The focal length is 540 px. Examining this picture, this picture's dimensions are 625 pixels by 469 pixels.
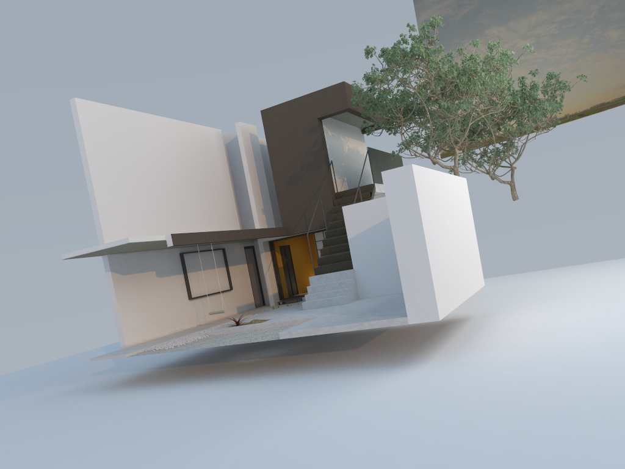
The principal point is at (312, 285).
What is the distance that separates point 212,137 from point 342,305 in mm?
7767

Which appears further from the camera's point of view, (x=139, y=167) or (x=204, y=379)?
(x=139, y=167)

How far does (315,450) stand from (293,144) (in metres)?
11.7

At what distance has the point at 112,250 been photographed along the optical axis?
11574mm

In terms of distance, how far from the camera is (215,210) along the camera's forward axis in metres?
16.3

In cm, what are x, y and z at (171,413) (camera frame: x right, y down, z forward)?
(-214, 194, 815)

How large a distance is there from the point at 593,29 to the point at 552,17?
1806 mm

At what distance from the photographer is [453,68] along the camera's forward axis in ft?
38.9

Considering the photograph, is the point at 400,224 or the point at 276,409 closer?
the point at 276,409

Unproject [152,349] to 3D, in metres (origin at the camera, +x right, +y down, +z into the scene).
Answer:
(-3.34, 1.34, 11.28)

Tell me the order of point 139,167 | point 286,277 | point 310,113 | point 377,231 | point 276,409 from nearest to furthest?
point 276,409 → point 377,231 → point 139,167 → point 310,113 → point 286,277

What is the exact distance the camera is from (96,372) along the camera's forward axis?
14.4 metres

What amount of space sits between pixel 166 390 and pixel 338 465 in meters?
5.95

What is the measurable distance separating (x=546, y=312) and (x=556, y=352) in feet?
11.3

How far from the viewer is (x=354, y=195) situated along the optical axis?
14945 millimetres

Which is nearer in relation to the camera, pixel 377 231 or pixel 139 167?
pixel 377 231

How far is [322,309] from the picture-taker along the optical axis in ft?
39.8

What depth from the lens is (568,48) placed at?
21709 millimetres

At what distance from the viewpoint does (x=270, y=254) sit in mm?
17124

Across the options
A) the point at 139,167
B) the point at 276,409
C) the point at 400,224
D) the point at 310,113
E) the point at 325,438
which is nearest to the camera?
the point at 325,438

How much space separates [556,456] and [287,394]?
4.36 metres

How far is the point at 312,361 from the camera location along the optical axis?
10.2m

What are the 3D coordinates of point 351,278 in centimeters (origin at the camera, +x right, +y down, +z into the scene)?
(92, -16, 1279)
